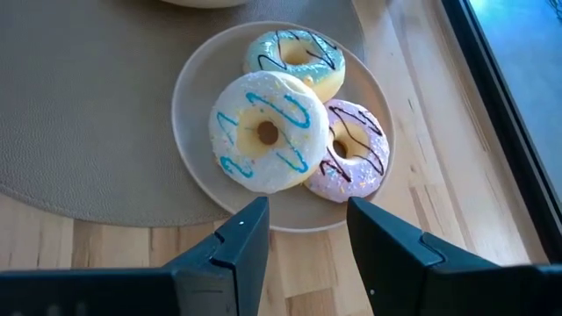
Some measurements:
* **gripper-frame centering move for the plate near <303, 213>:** right by 0.003 meters, down by 0.058 meters
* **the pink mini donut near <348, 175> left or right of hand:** right
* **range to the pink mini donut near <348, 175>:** 0.212 meters
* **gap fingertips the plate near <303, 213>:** 0.107 meters
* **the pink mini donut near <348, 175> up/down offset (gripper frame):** down by 0.031 meters
